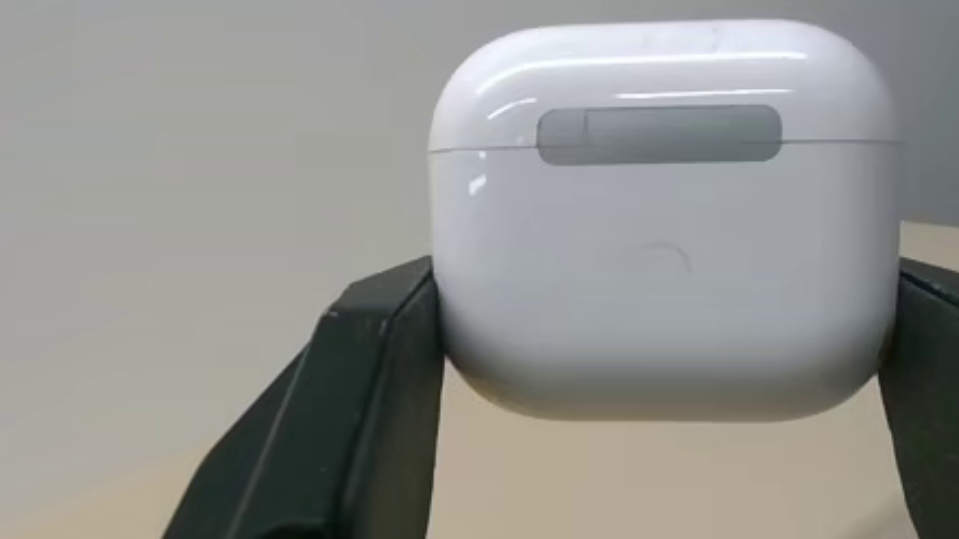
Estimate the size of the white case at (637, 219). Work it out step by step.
Physical size ≈ 4.8 cm
Edge pixels: (432, 219), (896, 219)
Size in the image = 896 − 432 = 464 px
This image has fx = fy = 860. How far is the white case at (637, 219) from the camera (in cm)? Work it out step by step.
Depth = focal length × physical size / size in the image = 860 × 4.8 / 464 = 8.9 cm
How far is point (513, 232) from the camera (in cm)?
8.9
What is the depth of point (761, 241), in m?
0.09
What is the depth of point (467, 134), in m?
0.09
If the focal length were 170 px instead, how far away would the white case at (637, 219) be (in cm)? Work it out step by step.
Depth = focal length × physical size / size in the image = 170 × 4.8 / 464 = 1.8 cm
